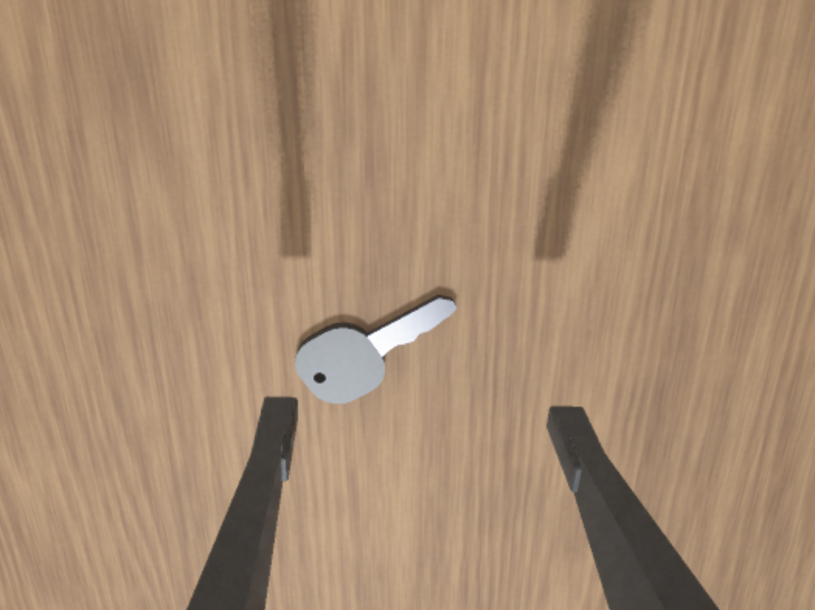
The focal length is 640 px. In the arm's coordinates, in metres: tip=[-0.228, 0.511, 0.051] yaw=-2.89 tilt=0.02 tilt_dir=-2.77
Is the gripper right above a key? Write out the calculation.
Key: pixel (362, 351)
Spot straight below the gripper: (412, 340)
Offset right in the image: about -0.015 m
Offset up in the image: about -0.003 m
Image right, in the arm's axes = (cos(yaw), sin(yaw)) = (cos(-2.89), sin(-2.89)) = (-0.969, -0.249)
Image up, in the arm's axes = (-sin(yaw), cos(yaw)) = (0.249, -0.969)
Move = offset right * image right + offset up * image up = -0.015 * (-0.969, -0.249) + (-0.003) * (0.249, -0.969) = (0.014, 0.007) m
Target = tip + move = (-0.228, 0.511) + (0.014, 0.007) = (-0.214, 0.518) m
Length of the move = sqrt(0.014^2 + 0.007^2) = 0.016 m
Lined up (within 0.02 m)? 0.016 < 0.02, so yes
